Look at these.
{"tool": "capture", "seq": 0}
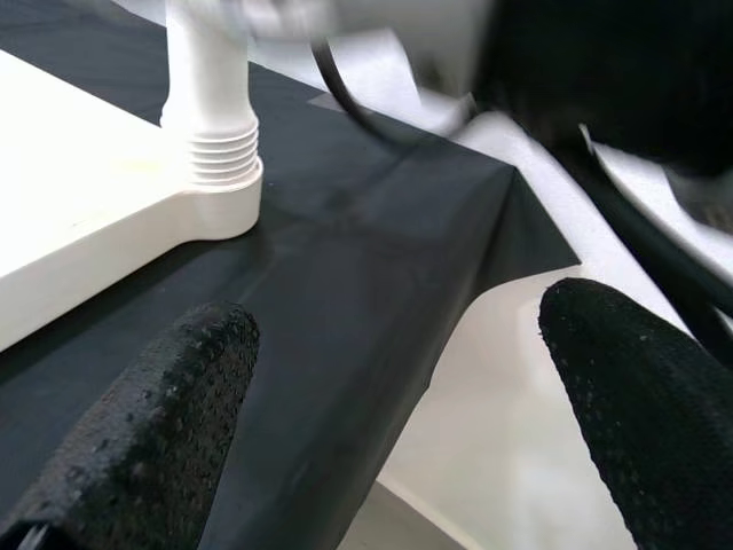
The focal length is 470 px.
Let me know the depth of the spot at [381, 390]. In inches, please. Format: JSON {"value_in": 8.8}
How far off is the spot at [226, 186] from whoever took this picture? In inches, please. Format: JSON {"value_in": 10.0}
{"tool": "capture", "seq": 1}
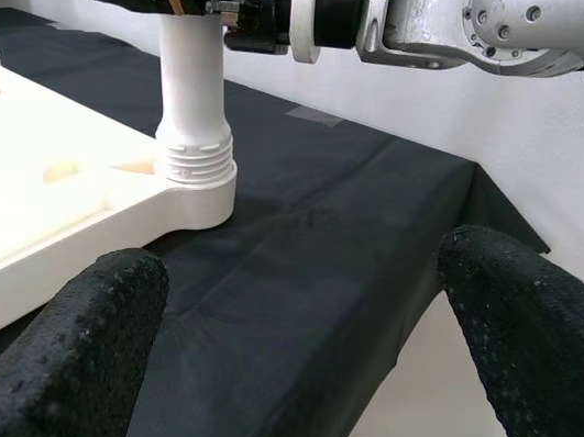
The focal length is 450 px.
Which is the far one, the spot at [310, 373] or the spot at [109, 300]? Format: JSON {"value": "spot at [310, 373]"}
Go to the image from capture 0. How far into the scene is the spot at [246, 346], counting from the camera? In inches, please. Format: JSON {"value_in": 3.7}
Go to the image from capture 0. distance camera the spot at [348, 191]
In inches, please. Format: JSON {"value_in": 13.4}
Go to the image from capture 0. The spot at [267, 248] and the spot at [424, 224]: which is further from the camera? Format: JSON {"value": "spot at [424, 224]"}
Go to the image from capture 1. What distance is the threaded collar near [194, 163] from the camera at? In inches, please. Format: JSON {"value_in": 11.2}
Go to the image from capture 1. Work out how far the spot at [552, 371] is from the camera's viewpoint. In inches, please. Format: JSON {"value_in": 2.6}
